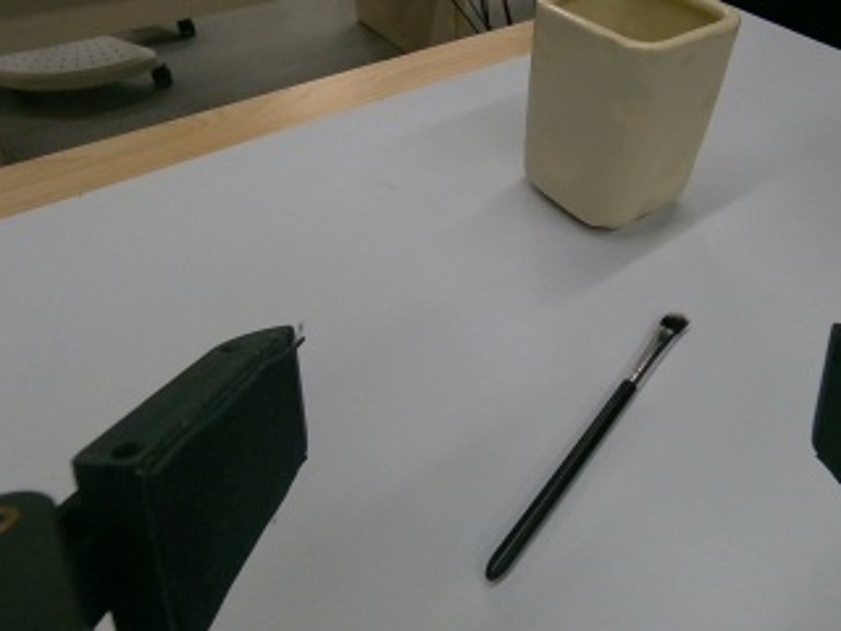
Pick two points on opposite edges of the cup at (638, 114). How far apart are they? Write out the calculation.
Real size ≈ 9.7 cm
Edge pixels: (526, 114), (710, 114)
Size in the image = 710 − 526 = 184 px
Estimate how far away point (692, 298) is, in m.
0.296
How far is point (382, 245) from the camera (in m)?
0.315
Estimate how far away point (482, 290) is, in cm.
29.4
